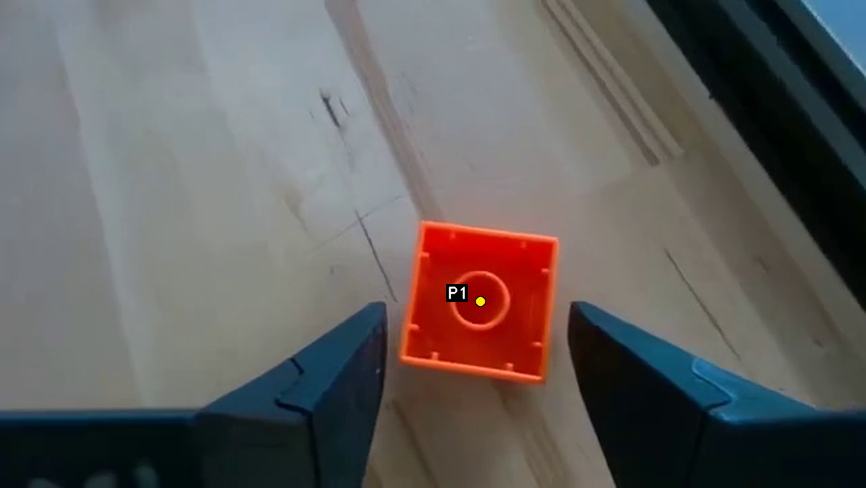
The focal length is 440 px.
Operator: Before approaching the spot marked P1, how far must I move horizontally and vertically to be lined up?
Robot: 2 millimetres to the left / 8 millimetres up
